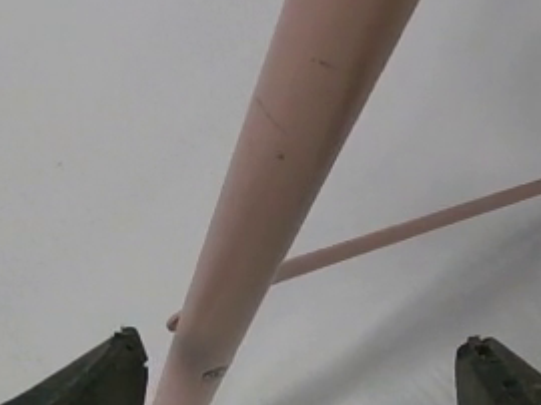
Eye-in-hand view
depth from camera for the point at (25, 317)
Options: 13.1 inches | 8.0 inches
13.1 inches
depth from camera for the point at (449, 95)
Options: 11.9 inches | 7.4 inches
11.9 inches
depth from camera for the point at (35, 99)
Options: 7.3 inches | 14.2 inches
14.2 inches
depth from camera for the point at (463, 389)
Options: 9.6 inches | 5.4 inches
5.4 inches
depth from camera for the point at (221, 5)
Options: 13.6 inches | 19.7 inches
13.6 inches
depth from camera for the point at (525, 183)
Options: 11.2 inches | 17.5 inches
11.2 inches
